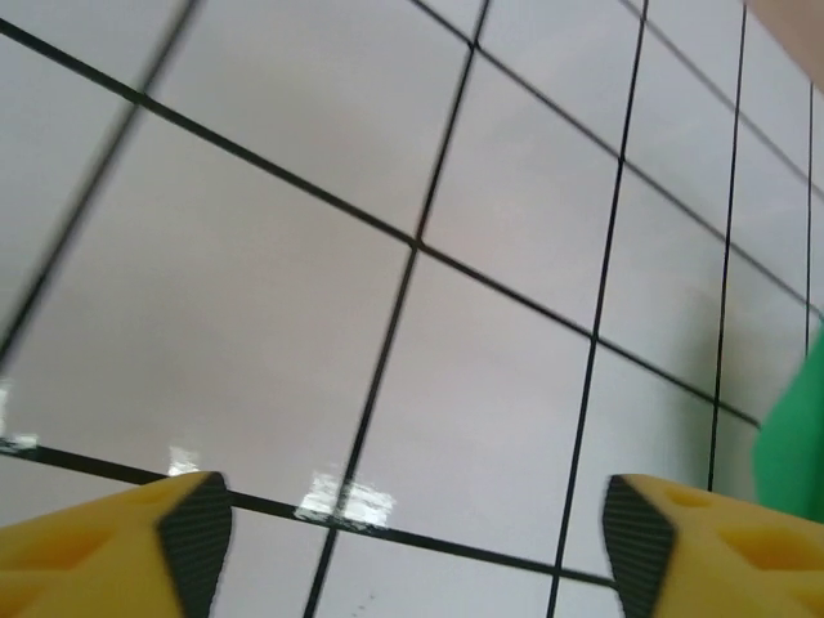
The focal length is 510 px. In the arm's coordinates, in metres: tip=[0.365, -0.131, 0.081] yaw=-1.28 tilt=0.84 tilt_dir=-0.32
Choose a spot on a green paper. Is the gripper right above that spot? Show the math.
Green paper: pixel (788, 453)
Going straight down, the gripper lands at: (287, 464)
Error right in the image ≈ 0.201 m
Error up in the image ≈ -0.003 m
Image right, in the arm's axes = (cos(yaw), sin(yaw)) = (cos(-1.28), sin(-1.28)) = (0.287, -0.958)
Image up, in the arm's axes = (-sin(yaw), cos(yaw)) = (0.958, 0.287)
Move = error right × image right + error up × image up = 0.201 × (0.287, -0.958) + (-0.003) × (0.958, 0.287) = (0.055, -0.193) m
Target = tip + move = (0.365, -0.131) + (0.055, -0.193) = (0.420, -0.324) m
Length of the move = √(0.055² + (-0.193)²) = 0.201 m
Lined up (within 0.02 m)? 0.201 ≥ 0.02, so no
